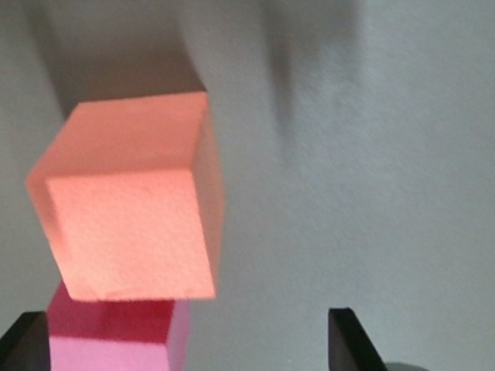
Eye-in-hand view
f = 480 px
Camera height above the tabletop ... 188 mm.
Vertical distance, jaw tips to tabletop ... 77 mm.
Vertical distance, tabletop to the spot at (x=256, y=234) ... 0 mm.
